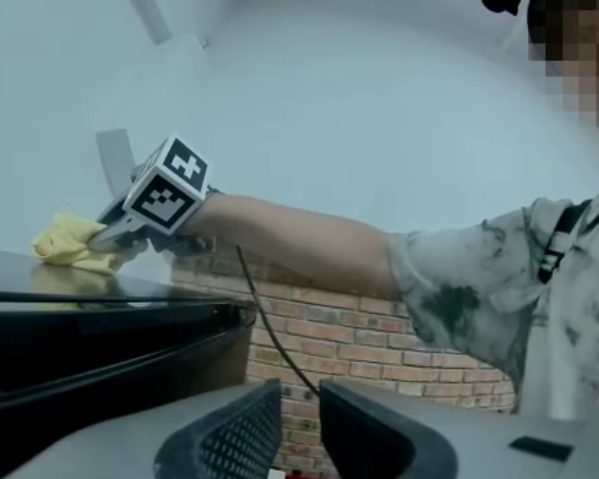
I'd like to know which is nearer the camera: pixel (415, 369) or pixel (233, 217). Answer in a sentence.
Pixel (233, 217) is nearer.
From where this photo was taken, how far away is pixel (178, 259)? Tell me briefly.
Depth: 0.783 m.
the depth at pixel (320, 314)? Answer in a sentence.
It's 0.717 m away.
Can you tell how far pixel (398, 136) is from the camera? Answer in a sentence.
It's roughly 0.712 m from the lens.
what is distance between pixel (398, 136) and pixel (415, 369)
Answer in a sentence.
I get 0.841 m.
